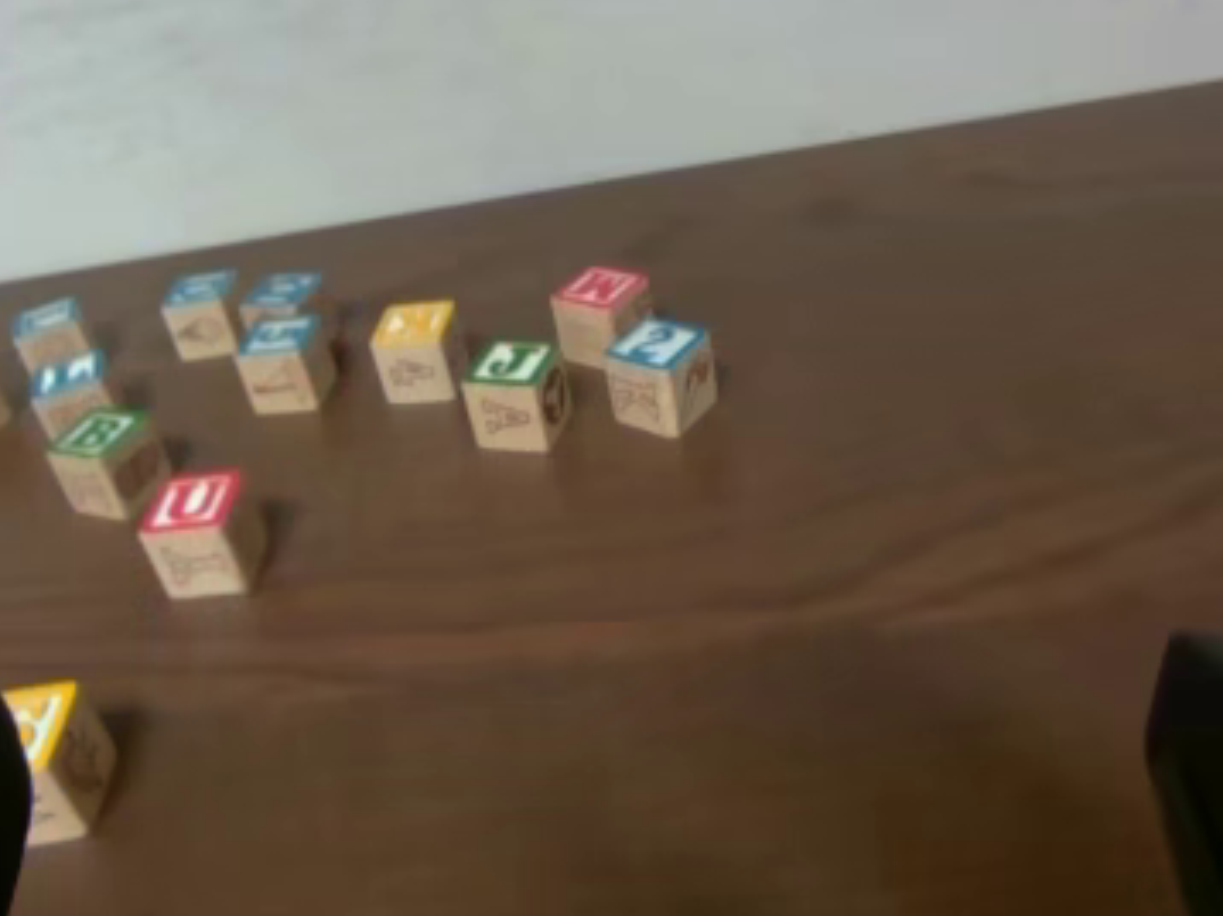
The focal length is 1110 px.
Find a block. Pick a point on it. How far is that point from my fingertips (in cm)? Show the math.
Where the fingertips would meet: at (553, 764), depth ≈ 9.5 cm
Block: at (661, 367), depth ≈ 39.2 cm
Ahead = object depth - fingertip depth = 39.2 - 9.5 = 29.7 cm
Right of the fingertips ≈ 3.7 cm
Down from the fingertips ≈ -3.1 cm
Straight-line distance = sqrt(ahead^2 + right^2 + down^2) = sqrt(29.7^2 + 3.7^2 + (-3.1)^2) = 30.1 cm
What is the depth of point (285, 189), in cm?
62.6
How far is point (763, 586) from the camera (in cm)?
33.6
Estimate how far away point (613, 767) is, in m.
0.29
